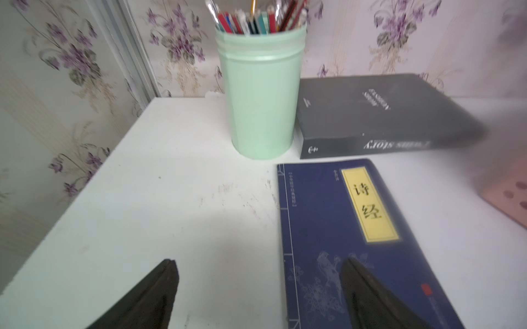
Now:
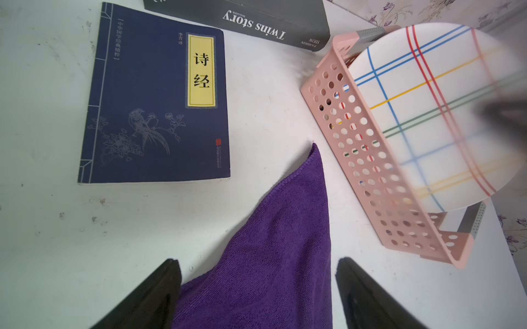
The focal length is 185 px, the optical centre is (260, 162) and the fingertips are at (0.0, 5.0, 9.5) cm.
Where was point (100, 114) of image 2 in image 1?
[295, 263]
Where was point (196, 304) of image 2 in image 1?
out of view
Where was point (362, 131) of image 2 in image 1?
out of view
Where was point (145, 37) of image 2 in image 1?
[310, 182]
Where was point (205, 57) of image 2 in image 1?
[364, 187]
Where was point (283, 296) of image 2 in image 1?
out of view
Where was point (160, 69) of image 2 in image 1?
[330, 207]
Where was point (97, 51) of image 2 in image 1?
[280, 202]
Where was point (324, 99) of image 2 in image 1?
out of view
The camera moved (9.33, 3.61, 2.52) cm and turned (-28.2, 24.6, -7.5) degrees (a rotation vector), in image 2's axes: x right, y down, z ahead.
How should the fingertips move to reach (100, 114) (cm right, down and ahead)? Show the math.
Same point in image 1: (295, 263)
Lens distortion: small
Corrected for the turn = (295, 263) rotated by (28.2, -24.6, 7.5) degrees = (207, 162)
Parallax in x = 207 - 100 = 107 px
Pixels from centre = 207 - 260 = -53 px
Depth = (focal length * move right - pixels from centre * move ahead) / parallax = (185 * 9.33 - (-53) * 2.52) / 107 = (1726.05 - (-133.56)) / 107 = 1859.61 / 107 = 17.4 cm
Right of the camera ~ -15.1 cm
Down from the camera ~ -4.2 cm
From the fingertips = (right, down, depth) - fingertips = (-15.1, -4.2, 17.4) - (0.0, 5.0, 9.5) = (-15.1, -9.2, 7.9) cm
Between the fingers? no
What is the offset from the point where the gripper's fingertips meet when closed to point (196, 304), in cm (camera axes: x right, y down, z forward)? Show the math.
Same point in image 1: out of view, so can't triangulate
Estimated depth ~ 15.8 cm
Right of the camera ~ -5.5 cm
Down from the camera ~ 11.4 cm
From the fingertips = (right, down, depth) - fingertips = (-5.5, 11.4, 15.8) - (0.0, 5.0, 9.5) = (-5.5, 6.4, 6.3) cm
Between the fingers? no
